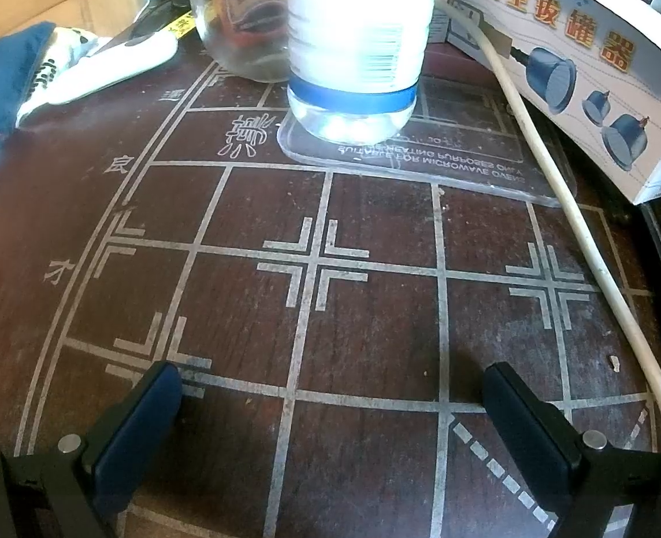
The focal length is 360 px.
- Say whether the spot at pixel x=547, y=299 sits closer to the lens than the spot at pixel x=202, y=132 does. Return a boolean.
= true
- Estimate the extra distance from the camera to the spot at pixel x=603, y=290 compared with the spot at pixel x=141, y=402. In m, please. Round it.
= 0.04
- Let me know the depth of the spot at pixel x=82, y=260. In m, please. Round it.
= 0.13
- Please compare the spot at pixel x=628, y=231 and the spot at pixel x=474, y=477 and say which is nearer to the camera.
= spot at pixel x=474, y=477
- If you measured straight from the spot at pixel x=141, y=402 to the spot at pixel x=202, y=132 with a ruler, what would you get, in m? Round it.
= 0.14
